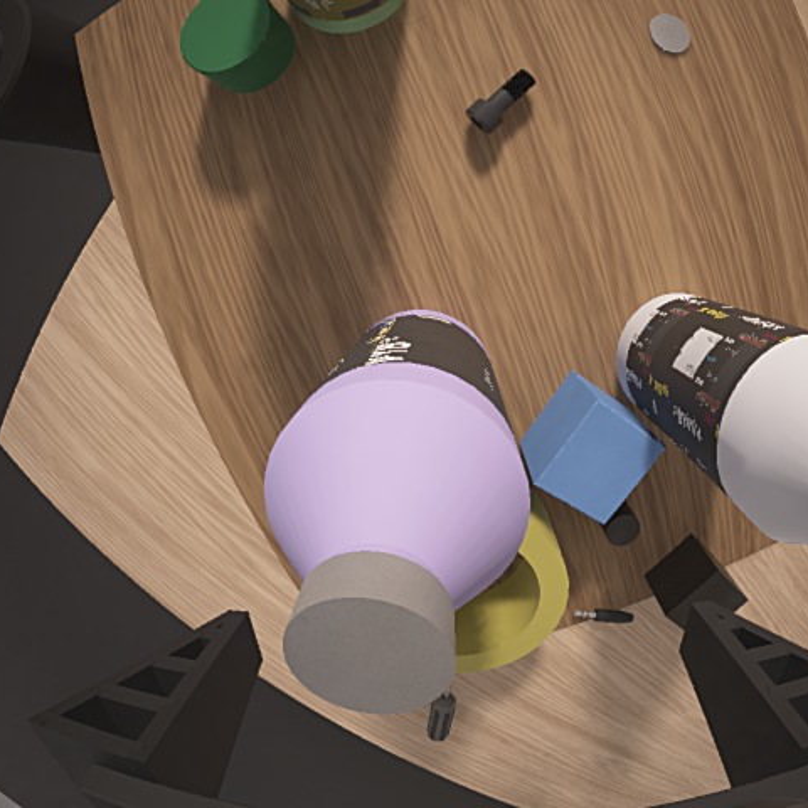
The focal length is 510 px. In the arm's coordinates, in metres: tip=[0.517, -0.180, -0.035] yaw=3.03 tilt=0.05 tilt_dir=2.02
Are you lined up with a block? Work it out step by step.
Block: at (588, 448)
Going straight down, the gripper lands at: (467, 596)
Gap right in the image ≈ 0.052 m
Gap up in the image ≈ -0.006 m (as if seen from straight overhead; perspective puts the point's pixel above the landing spot)
Image right, in the arm's axes = (cos(yaw), sin(yaw)) = (cos(3.03), sin(3.03)) = (-0.994, 0.111)
Image up, in the arm's axes = (-sin(yaw), cos(yaw)) = (-0.111, -0.994)
Move = gap right × image right + gap up × image up = 0.052 × (-0.994, 0.111) + (-0.006) × (-0.111, -0.994) = (-0.051, 0.012) m
Goal = tip + move = (0.517, -0.180) + (-0.051, 0.012) = (0.466, -0.168) m
Distance to move = √((-0.051)² + 0.012²) = 0.052 m
Lined up (within 0.02 m)? 0.052 ≥ 0.02, so no
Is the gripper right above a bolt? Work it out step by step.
Bolt: at (499, 101)
Going straight down, the gripper lands at: (467, 596)
Gap right in the image ≈ 0.019 m
Gap up in the image ≈ 0.137 m
Image right, in the arm's axes = (cos(yaw), sin(yaw)) = (cos(3.03), sin(3.03)) = (-0.994, 0.111)
Image up, in the arm's axes = (-sin(yaw), cos(yaw)) = (-0.111, -0.994)
Move = gap right × image right + gap up × image up = 0.019 × (-0.994, 0.111) + 0.137 × (-0.111, -0.994) = (-0.034, -0.134) m
Goal = tip + move = (0.517, -0.180) + (-0.034, -0.134) = (0.483, -0.314) m
Distance to move = √((-0.034)² + (-0.134)²) = 0.138 m
Lined up (within 0.02 m)? 0.138 ≥ 0.02, so no
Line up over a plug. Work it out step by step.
Plug: at (606, 615)
Going straight down, the gripper lands at: (467, 596)
Gap right in the image ≈ 0.087 m
Gap up in the image ≈ -0.136 m
Image right, in the arm's axes = (cos(yaw), sin(yaw)) = (cos(3.03), sin(3.03)) = (-0.994, 0.111)
Image up, in the arm's axes = (-sin(yaw), cos(yaw)) = (-0.111, -0.994)
Move = gap right × image right + gap up × image up = 0.087 × (-0.994, 0.111) + (-0.136) × (-0.111, -0.994) = (-0.071, 0.145) m
Goal = tip + move = (0.517, -0.180) + (-0.071, 0.145) = (0.446, -0.035) m
Distance to move = √((-0.071)² + 0.145²) = 0.161 m
Lined up to begin with (within 0.02 m)? 0.161 ≥ 0.02, so no
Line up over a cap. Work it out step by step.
Cap: at (621, 526)
Going straight down, the gripper lands at: (467, 596)
Gap right in the image ≈ 0.080 m
Gap up in the image ≈ -0.059 m (as if seen from straight overhead; perspective puts the point's pixel above the landing spot)
Image right, in the arm's axes = (cos(yaw), sin(yaw)) = (cos(3.03), sin(3.03)) = (-0.994, 0.111)
Image up, in the arm's axes = (-sin(yaw), cos(yaw)) = (-0.111, -0.994)
Move = gap right × image right + gap up × image up = 0.080 × (-0.994, 0.111) + (-0.059) × (-0.111, -0.994) = (-0.073, 0.068) m
Goal = tip + move = (0.517, -0.180) + (-0.073, 0.068) = (0.444, -0.112) m
Distance to move = √((-0.073)² + 0.068²) = 0.100 m
Lined up to begin with (within 0.02 m)? 0.100 ≥ 0.02, so no
